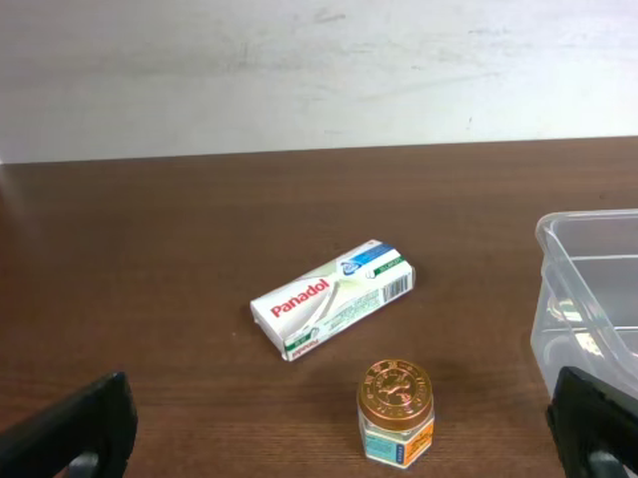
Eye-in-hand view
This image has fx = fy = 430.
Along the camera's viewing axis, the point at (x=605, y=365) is 7.3 inches out.
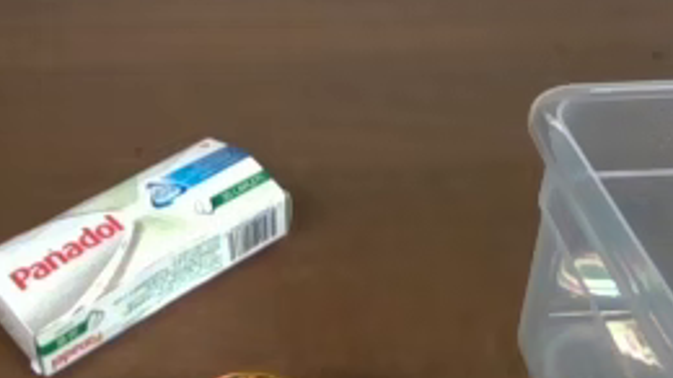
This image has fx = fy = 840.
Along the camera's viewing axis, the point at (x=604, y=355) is 10.1 inches out.
